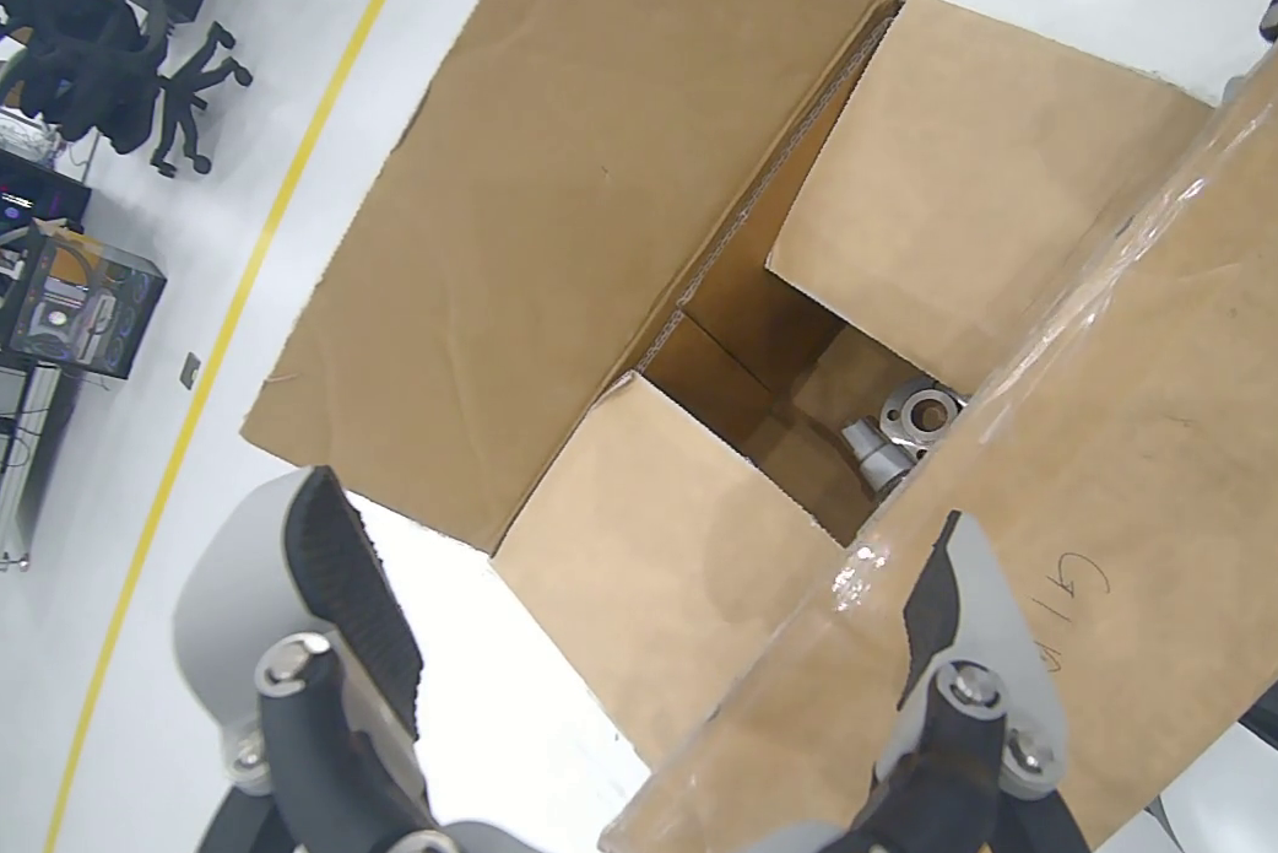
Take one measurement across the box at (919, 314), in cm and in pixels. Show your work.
True size: about 30.0 cm
Edges: (649, 759), (1078, 53)
Size in pixels = sqrt((1078 - 649)^2 + (759 - 53)^2) = 826 px
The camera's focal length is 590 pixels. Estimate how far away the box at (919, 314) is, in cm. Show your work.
Depth = focal length * true size / size in pixels = 590 * 30.0 / 826 = 21.4 cm
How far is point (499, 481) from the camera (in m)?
0.277
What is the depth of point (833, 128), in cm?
23.8
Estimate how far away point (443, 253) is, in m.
0.228
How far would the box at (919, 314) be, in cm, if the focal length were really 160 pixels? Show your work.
Depth = focal length * true size / size in pixels = 160 * 30.0 / 826 = 5.8 cm
